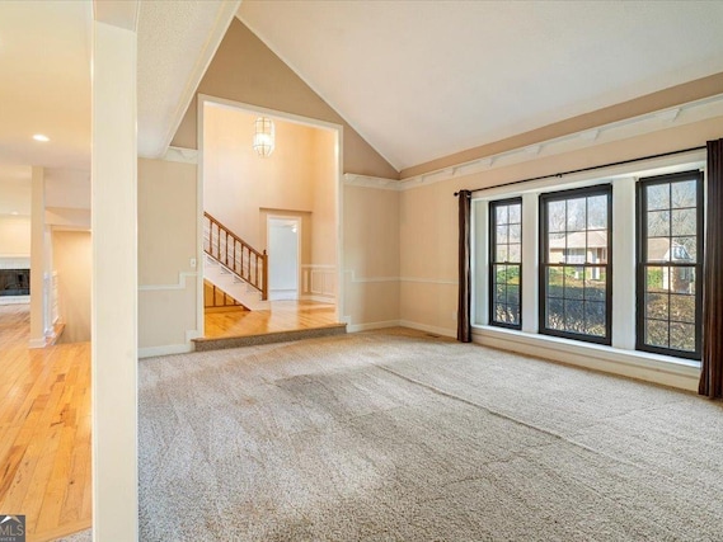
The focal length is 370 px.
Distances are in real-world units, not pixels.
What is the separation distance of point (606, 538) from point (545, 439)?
3.04 feet

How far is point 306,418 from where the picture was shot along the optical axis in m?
2.90

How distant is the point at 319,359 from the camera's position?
15.1 feet

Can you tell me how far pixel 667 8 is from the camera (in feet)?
10.3

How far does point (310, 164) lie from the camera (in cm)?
989

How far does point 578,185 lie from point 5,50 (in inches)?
211

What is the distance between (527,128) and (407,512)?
464 cm

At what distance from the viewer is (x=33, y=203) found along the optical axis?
5.27 m

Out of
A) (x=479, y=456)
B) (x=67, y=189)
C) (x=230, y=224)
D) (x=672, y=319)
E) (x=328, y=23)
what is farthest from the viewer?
(x=230, y=224)

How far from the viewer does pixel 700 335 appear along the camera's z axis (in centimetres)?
369

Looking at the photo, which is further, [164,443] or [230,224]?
[230,224]

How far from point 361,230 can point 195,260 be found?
2.77 meters

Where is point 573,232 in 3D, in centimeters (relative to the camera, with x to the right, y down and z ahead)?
(261, -47, 471)

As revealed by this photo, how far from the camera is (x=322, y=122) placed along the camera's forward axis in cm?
606

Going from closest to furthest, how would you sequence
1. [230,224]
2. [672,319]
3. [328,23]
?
[672,319] < [328,23] < [230,224]

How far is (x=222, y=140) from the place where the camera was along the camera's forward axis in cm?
876

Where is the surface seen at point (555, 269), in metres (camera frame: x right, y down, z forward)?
(2.50, -0.02, 4.90)

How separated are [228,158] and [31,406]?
269 inches

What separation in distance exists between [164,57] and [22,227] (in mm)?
11492

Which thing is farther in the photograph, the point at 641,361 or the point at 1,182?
the point at 1,182

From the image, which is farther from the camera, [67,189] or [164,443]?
[67,189]

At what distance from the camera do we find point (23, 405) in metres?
3.21

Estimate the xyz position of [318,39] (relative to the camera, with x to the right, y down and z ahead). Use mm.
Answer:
(-587, -3113, 5027)
